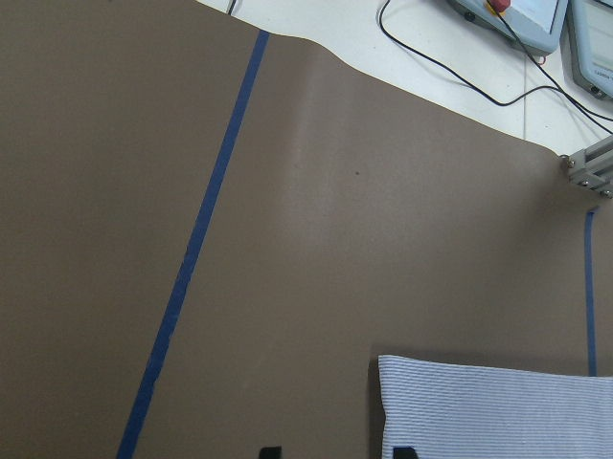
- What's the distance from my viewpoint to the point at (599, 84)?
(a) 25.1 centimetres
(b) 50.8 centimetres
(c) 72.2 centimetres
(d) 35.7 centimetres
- (c) 72.2 centimetres
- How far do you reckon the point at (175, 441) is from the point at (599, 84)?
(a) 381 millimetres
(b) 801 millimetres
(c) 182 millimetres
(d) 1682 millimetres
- (b) 801 millimetres
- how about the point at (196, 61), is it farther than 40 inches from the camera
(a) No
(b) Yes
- (a) No
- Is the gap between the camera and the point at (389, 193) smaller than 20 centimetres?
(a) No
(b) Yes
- (a) No
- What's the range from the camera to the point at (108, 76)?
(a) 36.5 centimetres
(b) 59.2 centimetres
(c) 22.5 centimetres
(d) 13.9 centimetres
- (a) 36.5 centimetres
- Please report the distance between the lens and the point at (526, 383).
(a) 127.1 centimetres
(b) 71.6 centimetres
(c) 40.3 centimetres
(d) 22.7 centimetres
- (c) 40.3 centimetres
